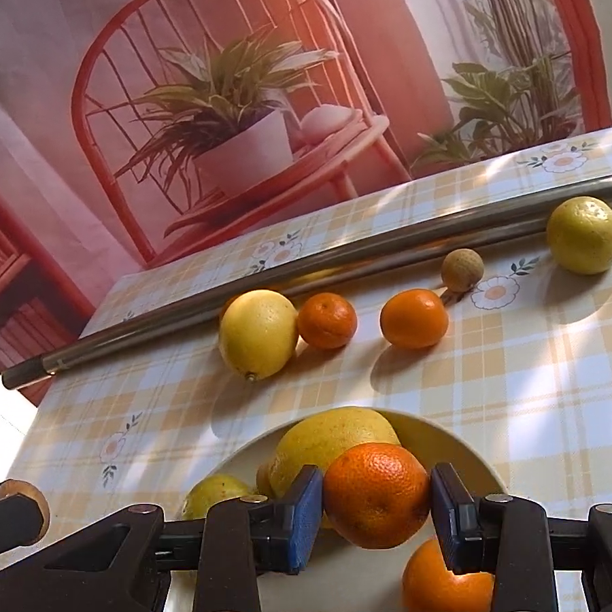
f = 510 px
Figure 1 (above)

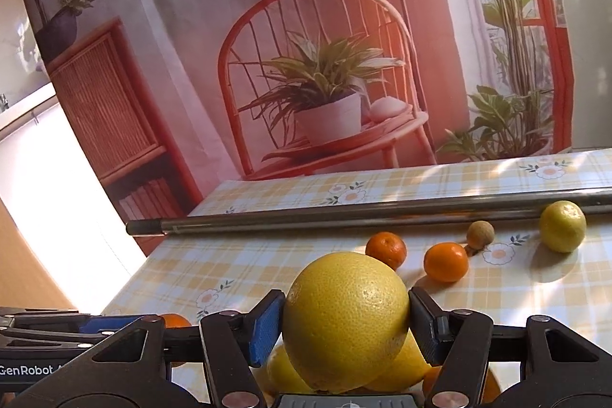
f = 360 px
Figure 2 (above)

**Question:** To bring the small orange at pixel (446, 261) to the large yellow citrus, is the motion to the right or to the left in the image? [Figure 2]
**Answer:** left

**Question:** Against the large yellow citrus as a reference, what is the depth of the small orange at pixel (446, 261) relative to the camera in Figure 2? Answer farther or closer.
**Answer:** farther

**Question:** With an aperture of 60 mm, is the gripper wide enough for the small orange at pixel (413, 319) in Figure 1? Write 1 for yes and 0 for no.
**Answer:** 1

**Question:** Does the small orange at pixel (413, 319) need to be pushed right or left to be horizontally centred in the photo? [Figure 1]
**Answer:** left

